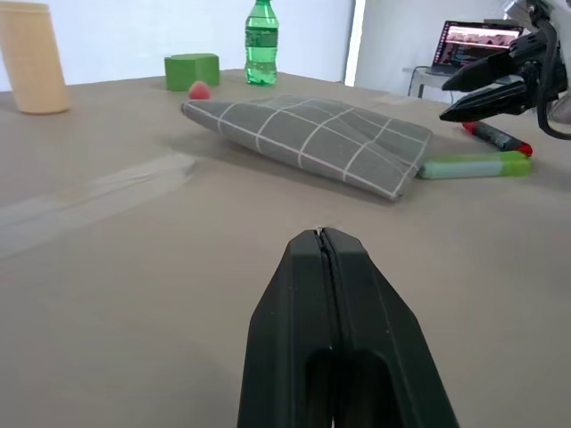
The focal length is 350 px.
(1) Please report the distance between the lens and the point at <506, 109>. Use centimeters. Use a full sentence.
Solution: The point at <506, 109> lies at roughly 36.1 centimeters from the camera.
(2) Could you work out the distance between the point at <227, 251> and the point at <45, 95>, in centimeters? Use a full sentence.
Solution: Taking depth into account, the point at <227, 251> and the point at <45, 95> are 39.6 centimeters apart.
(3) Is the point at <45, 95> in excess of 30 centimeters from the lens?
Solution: yes
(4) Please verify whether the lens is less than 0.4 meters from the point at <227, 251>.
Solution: yes
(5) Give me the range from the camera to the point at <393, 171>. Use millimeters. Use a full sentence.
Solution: The point at <393, 171> is at a depth of 276 millimeters.
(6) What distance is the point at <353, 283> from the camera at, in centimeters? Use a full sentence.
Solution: The camera is separated from the point at <353, 283> by 6.9 centimeters.
